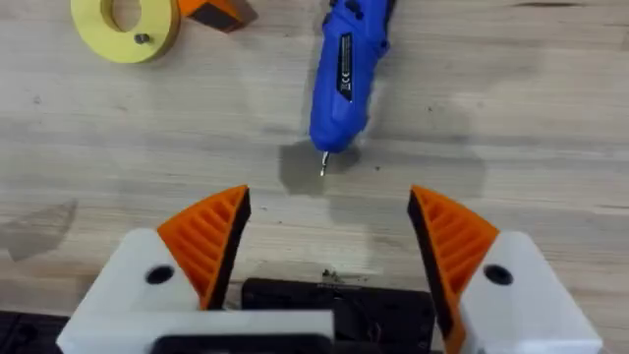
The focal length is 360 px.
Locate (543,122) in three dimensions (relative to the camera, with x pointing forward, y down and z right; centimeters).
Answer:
(32.9, -4.5, 20.5)

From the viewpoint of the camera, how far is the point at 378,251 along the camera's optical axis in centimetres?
37.4

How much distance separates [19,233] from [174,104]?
0.772ft

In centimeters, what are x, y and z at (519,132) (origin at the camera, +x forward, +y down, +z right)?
(33.3, -3.7, 18.6)

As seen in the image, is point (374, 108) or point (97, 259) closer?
point (374, 108)

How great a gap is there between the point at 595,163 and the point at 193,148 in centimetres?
38.3

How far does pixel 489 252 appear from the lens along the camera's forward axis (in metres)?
0.113

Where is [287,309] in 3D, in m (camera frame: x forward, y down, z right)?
(0.371, 0.142, -0.032)

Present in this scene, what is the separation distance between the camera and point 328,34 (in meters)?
0.285

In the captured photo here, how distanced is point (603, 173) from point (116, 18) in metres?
0.472

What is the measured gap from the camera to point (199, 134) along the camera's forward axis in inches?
13.77

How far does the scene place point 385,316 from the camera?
364 mm

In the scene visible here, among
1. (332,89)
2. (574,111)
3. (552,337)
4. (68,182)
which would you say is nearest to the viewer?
(552,337)

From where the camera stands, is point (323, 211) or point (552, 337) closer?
point (552, 337)

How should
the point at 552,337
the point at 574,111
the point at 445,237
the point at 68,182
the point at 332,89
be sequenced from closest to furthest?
1. the point at 552,337
2. the point at 445,237
3. the point at 332,89
4. the point at 574,111
5. the point at 68,182

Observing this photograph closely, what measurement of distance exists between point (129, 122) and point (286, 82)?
160mm

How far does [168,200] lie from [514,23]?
0.364 m

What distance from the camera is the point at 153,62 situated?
33.4 centimetres

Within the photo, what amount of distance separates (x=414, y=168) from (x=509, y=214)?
107 millimetres

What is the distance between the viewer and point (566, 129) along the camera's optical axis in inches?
12.97

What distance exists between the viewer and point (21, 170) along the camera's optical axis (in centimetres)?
37.1

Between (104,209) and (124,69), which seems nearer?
(124,69)

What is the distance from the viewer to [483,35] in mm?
312
